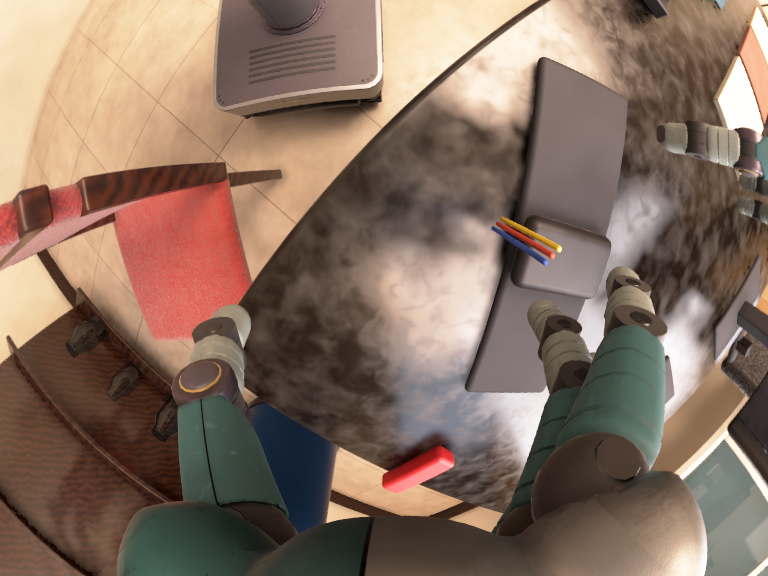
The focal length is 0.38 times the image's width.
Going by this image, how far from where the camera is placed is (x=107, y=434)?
84.8cm

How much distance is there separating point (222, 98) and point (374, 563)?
1020mm

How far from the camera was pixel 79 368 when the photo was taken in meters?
0.907

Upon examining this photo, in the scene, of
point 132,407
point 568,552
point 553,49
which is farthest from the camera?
point 132,407

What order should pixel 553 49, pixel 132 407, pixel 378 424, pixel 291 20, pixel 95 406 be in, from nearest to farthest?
pixel 553 49, pixel 378 424, pixel 291 20, pixel 95 406, pixel 132 407

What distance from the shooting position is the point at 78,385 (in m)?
0.851

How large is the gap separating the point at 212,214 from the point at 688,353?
124.2 cm

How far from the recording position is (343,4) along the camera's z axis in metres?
0.555

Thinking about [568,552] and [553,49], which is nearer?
[568,552]

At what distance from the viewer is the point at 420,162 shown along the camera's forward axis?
30.3 cm

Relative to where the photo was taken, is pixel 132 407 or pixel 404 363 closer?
pixel 404 363

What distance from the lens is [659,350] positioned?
70 millimetres

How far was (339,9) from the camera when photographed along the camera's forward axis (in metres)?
0.563

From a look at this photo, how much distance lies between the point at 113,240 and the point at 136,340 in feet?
2.187

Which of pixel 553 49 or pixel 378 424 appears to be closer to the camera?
pixel 553 49

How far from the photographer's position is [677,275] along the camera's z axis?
0.347 meters

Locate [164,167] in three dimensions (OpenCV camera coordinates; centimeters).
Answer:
(-39.0, -21.4, 38.2)

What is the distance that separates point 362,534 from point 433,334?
1.197 feet

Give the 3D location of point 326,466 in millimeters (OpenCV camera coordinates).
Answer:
(-293, 908, 1267)

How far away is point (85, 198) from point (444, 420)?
0.652 m

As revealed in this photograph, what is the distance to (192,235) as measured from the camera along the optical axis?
0.628 m

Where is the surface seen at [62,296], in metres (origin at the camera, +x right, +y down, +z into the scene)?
(-2.285, 0.060, 1.144)

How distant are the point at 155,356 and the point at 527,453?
1997mm
